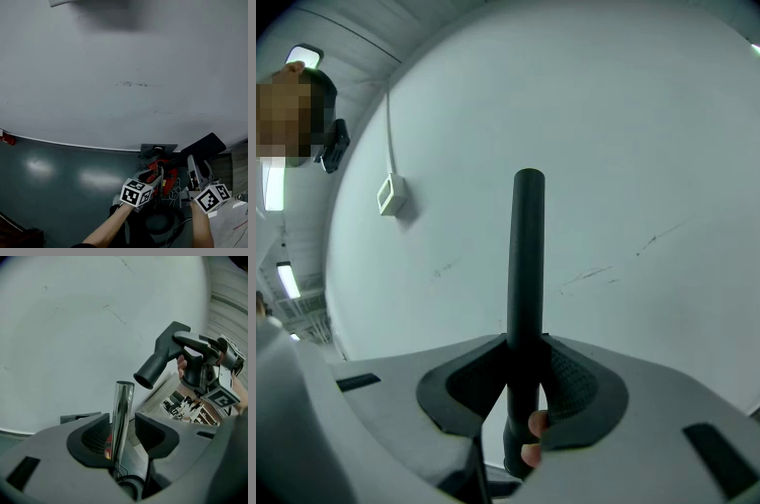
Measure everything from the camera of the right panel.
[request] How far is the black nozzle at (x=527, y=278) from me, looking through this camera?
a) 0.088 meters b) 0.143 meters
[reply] a
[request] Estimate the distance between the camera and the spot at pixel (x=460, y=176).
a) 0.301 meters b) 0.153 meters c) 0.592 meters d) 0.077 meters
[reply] a
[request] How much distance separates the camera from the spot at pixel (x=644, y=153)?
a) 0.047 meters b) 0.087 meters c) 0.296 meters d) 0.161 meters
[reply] d
